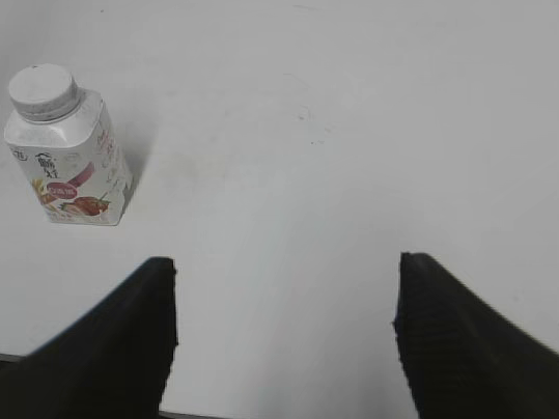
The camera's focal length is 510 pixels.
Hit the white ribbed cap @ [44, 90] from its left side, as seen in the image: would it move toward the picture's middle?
Yes
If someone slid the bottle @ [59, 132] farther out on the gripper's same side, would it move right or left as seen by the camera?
Left
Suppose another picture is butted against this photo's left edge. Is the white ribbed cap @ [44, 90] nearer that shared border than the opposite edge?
Yes
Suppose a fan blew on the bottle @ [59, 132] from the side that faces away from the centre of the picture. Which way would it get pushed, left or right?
Right
